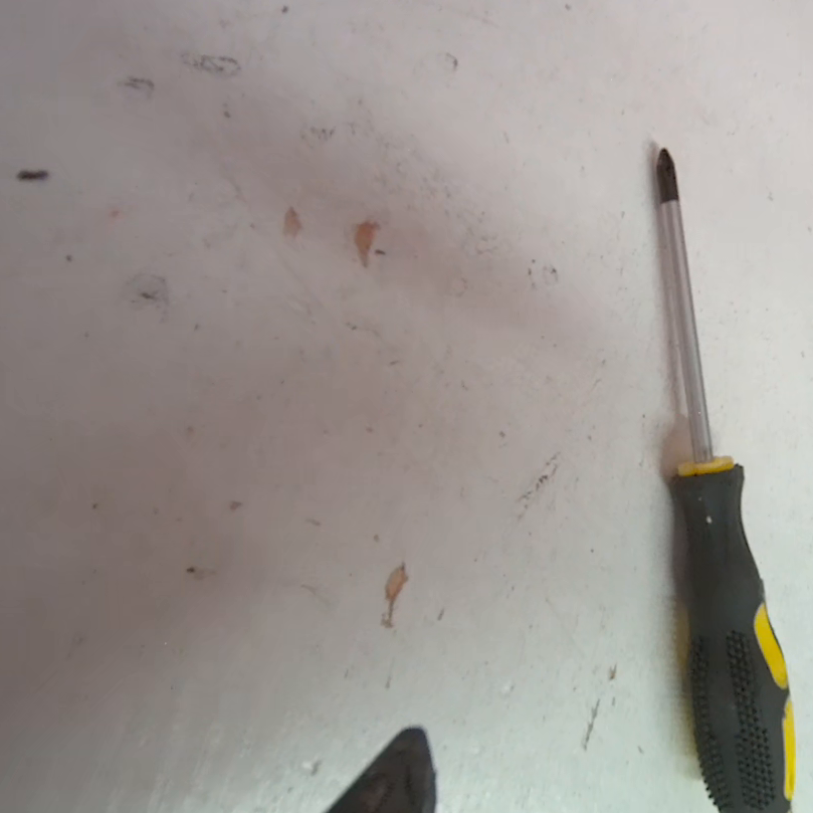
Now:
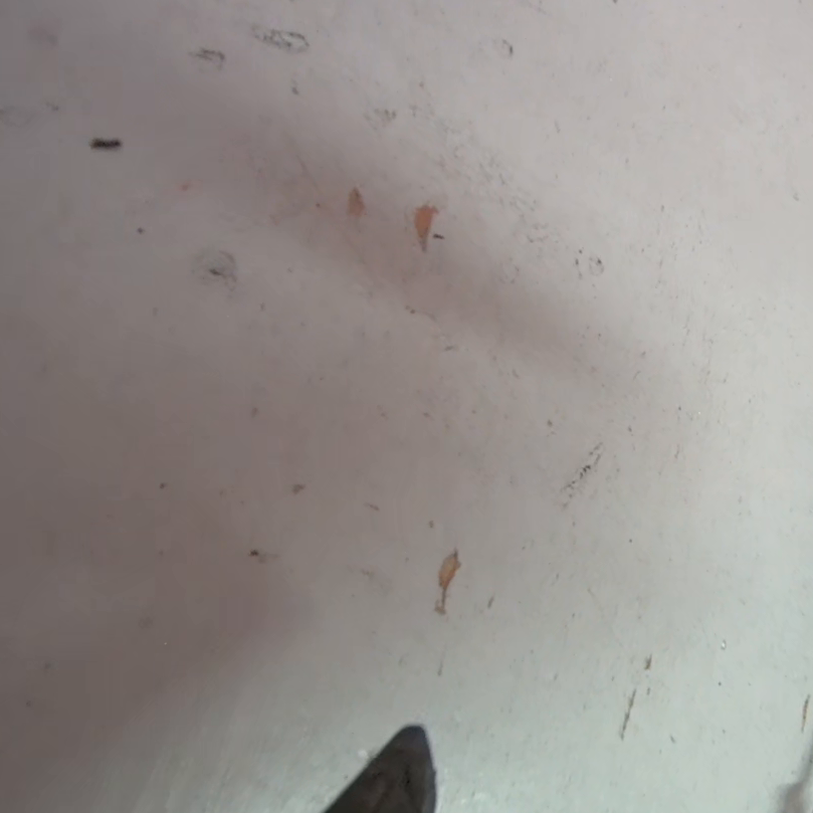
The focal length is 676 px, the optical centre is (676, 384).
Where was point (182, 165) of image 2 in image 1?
[111, 192]
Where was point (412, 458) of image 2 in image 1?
[355, 473]
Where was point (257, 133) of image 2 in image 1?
[188, 157]
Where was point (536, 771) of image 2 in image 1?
[492, 782]
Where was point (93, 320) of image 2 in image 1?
[22, 346]
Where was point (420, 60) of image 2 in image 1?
[358, 78]
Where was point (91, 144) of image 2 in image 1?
[18, 176]
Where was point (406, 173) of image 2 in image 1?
[345, 190]
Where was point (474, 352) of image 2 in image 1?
[420, 365]
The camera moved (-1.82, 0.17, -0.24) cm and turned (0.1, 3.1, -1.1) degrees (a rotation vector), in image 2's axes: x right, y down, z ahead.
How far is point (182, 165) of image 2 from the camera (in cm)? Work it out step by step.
In image 1: (111, 192)
Lens distortion: small, but non-square pixels can throw off triangulation
Estimated depth: about 10.5 cm
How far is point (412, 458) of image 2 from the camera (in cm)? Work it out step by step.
In image 1: (355, 473)
Lens distortion: small
Corrected for the turn = (355, 473) rotated by (-0.1, -3.1, 1.1) degrees = (307, 470)
Disparity in x = 307 - 412 = -105 px
Pixels from centre = 307 - 676 = -369 px
Depth = (focal length * move right - pixels from centre * move ahead) / disparity = (676 * (-1.82) - (-369) * (-0.24)) / (-105) = (-1230.32 - 88.56) / (-105) = -1318.88 / (-105) = 12.6 cm
